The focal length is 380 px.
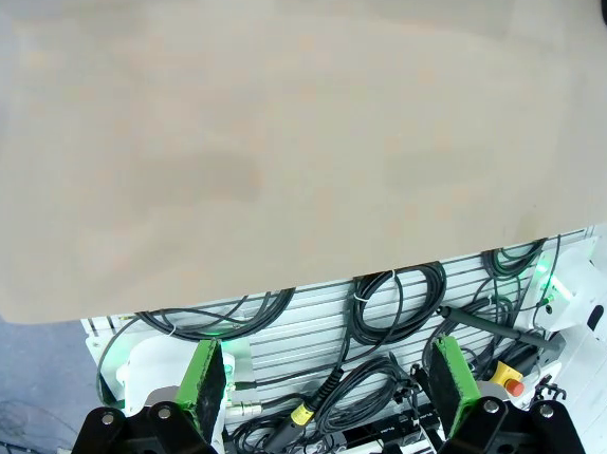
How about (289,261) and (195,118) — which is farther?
(289,261)

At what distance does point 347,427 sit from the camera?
28.23 inches

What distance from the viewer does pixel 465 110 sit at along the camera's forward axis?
0.32 meters

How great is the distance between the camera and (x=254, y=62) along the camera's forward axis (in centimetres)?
25.3

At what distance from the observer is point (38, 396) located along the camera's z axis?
142.9 centimetres

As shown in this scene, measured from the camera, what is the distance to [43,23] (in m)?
0.19

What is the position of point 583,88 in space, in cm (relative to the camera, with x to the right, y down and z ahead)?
(32.8, -16.8, 34.3)

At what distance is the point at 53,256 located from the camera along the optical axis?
272mm

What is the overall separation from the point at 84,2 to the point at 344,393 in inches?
26.27

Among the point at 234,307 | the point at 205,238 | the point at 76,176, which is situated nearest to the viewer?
the point at 76,176

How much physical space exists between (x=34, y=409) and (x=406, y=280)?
1.97m

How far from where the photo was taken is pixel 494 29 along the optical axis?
284 mm

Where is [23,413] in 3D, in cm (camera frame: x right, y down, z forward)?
(-149.3, 96.3, 144.7)

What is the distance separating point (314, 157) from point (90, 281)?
218mm

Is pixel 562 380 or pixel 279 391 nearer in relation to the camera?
pixel 279 391

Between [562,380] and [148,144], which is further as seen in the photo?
[562,380]

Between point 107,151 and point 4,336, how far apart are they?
1607 mm

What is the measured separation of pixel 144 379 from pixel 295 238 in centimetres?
31.2

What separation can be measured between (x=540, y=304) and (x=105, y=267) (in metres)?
0.80

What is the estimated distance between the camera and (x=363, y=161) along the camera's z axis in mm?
314

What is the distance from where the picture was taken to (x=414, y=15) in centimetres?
26.3

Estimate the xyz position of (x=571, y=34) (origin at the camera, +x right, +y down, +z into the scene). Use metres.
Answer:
(0.290, -0.215, 0.304)

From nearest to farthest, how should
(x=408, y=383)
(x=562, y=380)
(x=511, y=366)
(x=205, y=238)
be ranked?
(x=205, y=238) < (x=408, y=383) < (x=511, y=366) < (x=562, y=380)
